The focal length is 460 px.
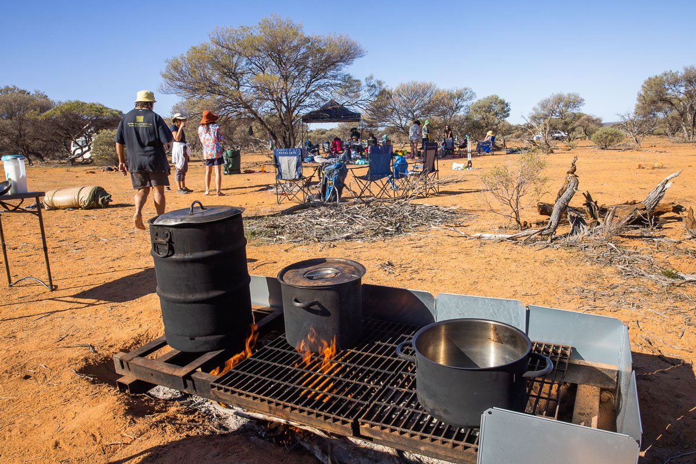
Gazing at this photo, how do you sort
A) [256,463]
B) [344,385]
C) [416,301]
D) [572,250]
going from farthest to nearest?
[572,250]
[416,301]
[344,385]
[256,463]

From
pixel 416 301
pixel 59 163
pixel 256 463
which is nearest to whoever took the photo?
pixel 256 463

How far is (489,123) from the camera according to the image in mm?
37172

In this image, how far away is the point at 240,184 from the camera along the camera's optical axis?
13861mm

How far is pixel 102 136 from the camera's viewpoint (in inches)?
859

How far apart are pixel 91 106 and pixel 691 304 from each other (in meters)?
29.2

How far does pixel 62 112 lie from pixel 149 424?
1079 inches

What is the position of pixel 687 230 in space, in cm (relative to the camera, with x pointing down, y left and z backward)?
(-1, -421, -563)

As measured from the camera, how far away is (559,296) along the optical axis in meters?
4.34

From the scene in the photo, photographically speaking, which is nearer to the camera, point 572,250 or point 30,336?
point 30,336

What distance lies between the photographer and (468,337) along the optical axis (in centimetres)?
276

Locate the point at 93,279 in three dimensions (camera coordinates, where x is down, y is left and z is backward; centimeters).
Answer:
(54, 289, -520)

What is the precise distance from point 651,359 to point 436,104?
37.2m

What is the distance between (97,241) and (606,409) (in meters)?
6.86

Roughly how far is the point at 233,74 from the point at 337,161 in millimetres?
14205

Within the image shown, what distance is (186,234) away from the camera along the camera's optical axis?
9.50 ft

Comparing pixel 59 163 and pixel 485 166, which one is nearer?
pixel 485 166

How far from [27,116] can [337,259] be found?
28.0 meters

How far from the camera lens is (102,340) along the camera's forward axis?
3.72 meters

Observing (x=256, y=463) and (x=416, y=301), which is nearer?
(x=256, y=463)

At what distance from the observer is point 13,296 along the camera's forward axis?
466 cm

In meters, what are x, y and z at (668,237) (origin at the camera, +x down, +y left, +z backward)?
(0.07, -4.28, -6.06)

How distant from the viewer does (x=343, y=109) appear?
24.8 m
